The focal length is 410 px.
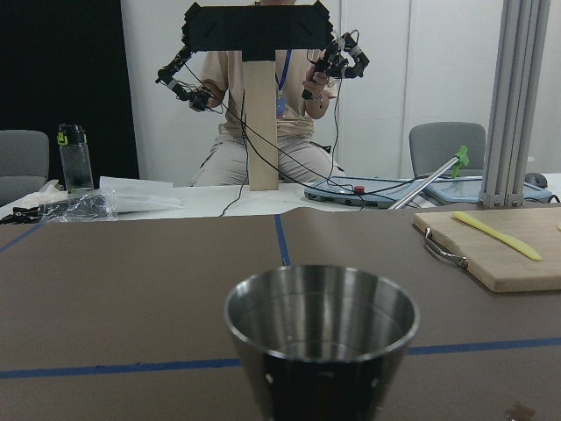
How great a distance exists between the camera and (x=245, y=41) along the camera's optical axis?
1.186m

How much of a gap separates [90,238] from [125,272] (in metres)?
0.160

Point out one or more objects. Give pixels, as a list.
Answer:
- steel jigger [320,333]

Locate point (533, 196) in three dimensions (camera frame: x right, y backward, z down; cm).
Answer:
(65.5, -105.6, -4.1)

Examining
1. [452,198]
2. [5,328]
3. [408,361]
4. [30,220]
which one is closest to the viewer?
[408,361]

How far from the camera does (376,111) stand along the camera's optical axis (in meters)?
2.598

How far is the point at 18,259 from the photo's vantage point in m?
0.547

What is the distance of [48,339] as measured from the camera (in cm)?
36.6

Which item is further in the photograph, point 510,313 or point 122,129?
point 122,129

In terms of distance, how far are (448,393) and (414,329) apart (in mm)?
59

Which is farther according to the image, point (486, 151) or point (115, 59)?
point (115, 59)

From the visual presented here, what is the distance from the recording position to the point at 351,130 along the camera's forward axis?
103.15 inches

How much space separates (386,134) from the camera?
2646 millimetres

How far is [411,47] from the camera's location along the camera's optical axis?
2492 mm

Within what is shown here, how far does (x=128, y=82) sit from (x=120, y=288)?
2.125m

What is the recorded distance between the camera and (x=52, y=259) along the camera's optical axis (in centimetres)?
54.4

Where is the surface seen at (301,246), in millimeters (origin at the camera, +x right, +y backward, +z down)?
(29, -571, 46)

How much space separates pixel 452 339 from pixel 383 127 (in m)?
2.427
